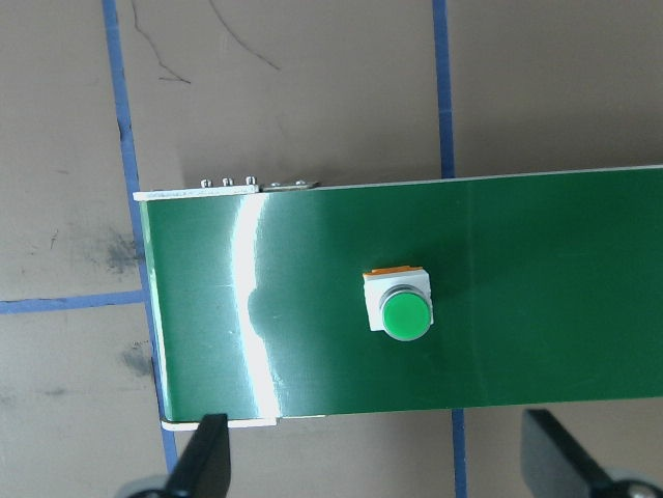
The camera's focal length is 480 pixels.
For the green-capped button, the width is 0.026 m.
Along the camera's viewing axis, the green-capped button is 0.259 m out.
